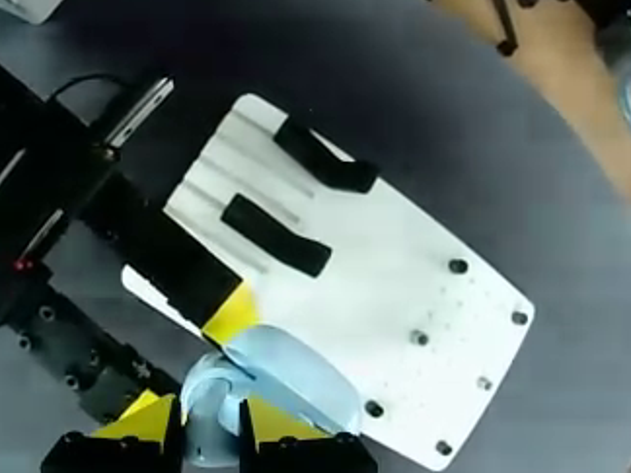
Q: I need the actual distance from the spot at pixel (497,82) to the blue case at (258,380), not the on-screen one.
Options: 347mm | 230mm
A: 347mm
Q: Where along the depth axis is the spot at pixel (522,472), counting from the camera?
Options: 326mm | 173mm
A: 326mm
Q: How far away does the blue case at (258,380) sit from the point where this was shot?
Options: 318mm | 115mm | 192mm
A: 115mm
Q: How far into the scene is the spot at pixel (125,304), counting from the camera?
Options: 120mm | 251mm
A: 251mm
Q: Of the spot at pixel (390,143) and the spot at pixel (224,285), which one is farther from the camera?
Options: the spot at pixel (224,285) | the spot at pixel (390,143)
A: the spot at pixel (390,143)
Q: So how far away from us is the spot at pixel (497,82) in this picture?
Options: 339mm | 173mm | 242mm
A: 339mm
Q: How far off is the spot at pixel (259,181) from the spot at pixel (224,285)?
Options: 311mm | 161mm
A: 161mm
